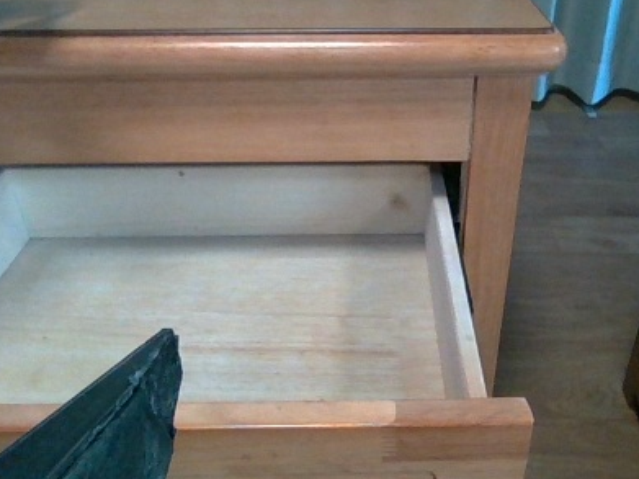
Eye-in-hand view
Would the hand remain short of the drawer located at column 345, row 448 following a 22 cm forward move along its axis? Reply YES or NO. NO
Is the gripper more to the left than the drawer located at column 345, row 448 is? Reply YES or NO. NO
